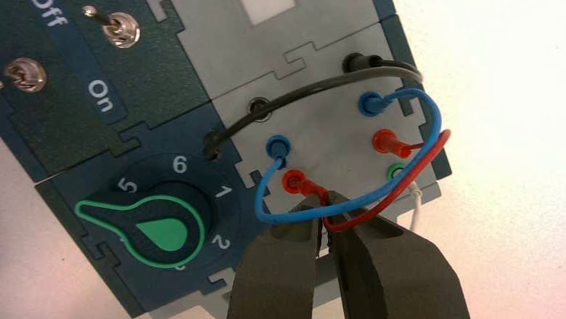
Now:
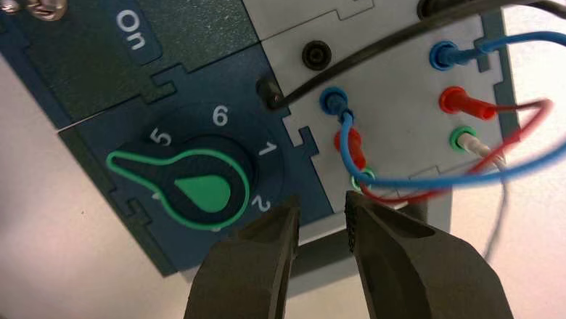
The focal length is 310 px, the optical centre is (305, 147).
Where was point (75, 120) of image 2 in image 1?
[51, 174]
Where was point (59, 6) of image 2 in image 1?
[39, 80]
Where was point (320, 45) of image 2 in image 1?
[262, 100]
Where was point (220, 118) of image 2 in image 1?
[180, 167]
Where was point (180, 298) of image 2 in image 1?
out of view
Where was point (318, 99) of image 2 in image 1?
[265, 146]
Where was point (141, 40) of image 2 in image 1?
[109, 103]
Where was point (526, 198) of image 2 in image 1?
[489, 225]
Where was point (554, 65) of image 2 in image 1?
[494, 101]
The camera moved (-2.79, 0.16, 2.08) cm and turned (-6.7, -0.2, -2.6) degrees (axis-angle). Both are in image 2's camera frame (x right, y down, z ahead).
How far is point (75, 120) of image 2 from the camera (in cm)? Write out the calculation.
Same point in image 1: (51, 174)
Lens distortion: small
Without the rotation = (51, 174) rotated by (6.7, 0.2, 2.6) degrees = (53, 126)
Disparity in x = 53 - 75 = -22 px
Pixels from centre = 53 - 305 = -252 px
Depth = (focal length * move right - pixels from centre * move ahead) / disparity = (310 * (-2.79) - (-252) * 2.08) / (-22) = (-864.9 - (-524.16)) / (-22) = -340.74 / (-22) = 15.5 cm
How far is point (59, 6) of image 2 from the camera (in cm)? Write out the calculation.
Same point in image 1: (39, 80)
Lens distortion: small
Without the rotation = (39, 80) rotated by (6.7, 0.2, 2.6) degrees = (36, 29)
Disparity in x = 36 - 59 = -23 px
Pixels from centre = 36 - 305 = -269 px
Depth = (focal length * move right - pixels from centre * move ahead) / disparity = (310 * (-2.79) - (-269) * 2.08) / (-23) = (-864.9 - (-559.52)) / (-23) = -305.38 / (-23) = 13.3 cm
